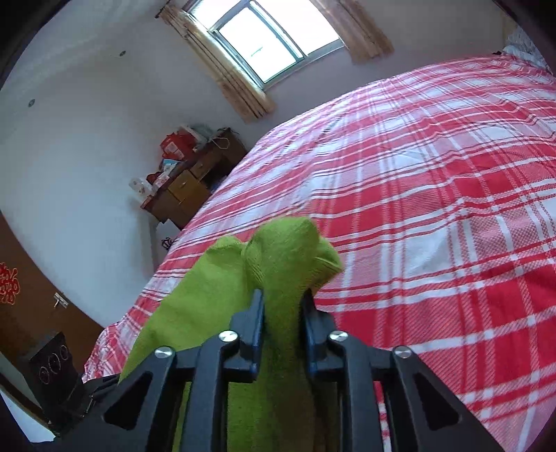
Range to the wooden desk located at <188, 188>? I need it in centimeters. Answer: 170.0 cm
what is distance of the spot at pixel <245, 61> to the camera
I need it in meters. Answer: 1.584 m
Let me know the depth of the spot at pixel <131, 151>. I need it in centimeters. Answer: 176.1 cm
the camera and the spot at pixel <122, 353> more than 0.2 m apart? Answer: yes
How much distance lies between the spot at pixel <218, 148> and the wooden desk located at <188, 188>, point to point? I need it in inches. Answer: 24.4 in
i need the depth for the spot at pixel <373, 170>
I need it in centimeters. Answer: 28.3 cm
